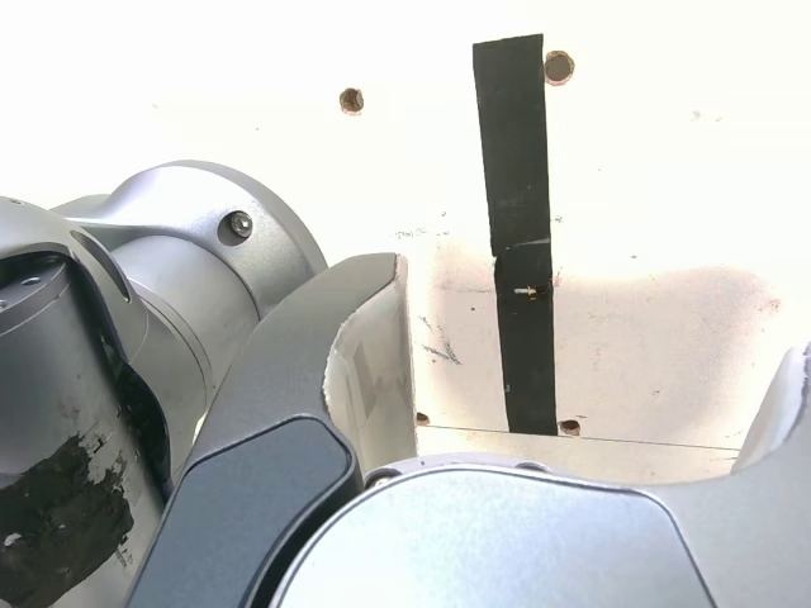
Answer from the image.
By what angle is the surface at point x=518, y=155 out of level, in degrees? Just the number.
1

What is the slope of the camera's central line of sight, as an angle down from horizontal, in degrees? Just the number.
56

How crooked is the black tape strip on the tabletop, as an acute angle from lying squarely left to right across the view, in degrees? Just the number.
80

